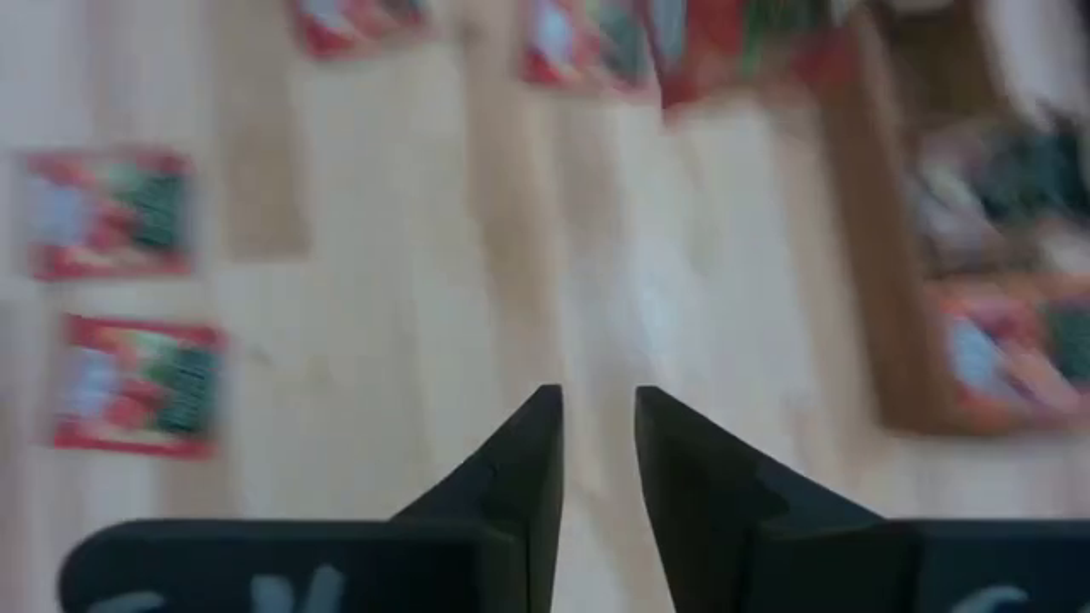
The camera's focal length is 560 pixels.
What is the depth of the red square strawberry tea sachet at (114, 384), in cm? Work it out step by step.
Real size ≈ 7.6 cm
Opposite edges: (59, 380), (217, 394)
Size in the image = √((217 − 59)² + (394 − 380)²) = 159 px
Distance from the camera = focal length × real size / size in the image = 560 × 7.6 / 159 = 26.8 cm
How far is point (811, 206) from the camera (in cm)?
32.2
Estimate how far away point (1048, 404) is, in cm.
25.6
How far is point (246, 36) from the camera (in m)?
0.303
